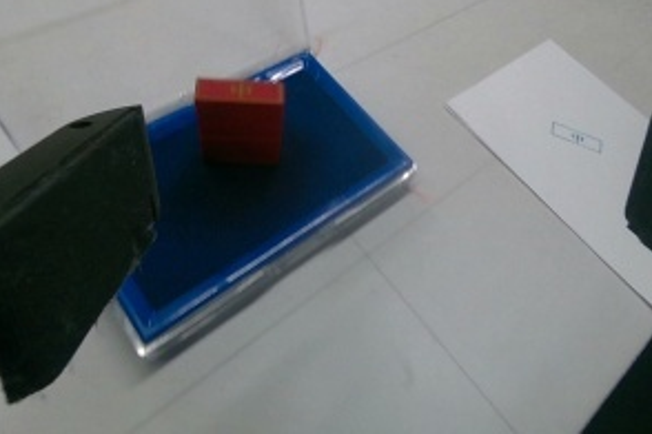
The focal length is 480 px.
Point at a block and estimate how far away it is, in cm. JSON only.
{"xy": [238, 120], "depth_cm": 19.1}
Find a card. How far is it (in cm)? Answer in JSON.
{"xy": [575, 162], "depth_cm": 26.4}
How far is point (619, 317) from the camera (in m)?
0.22
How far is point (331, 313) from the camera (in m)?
0.20
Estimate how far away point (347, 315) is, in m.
0.20
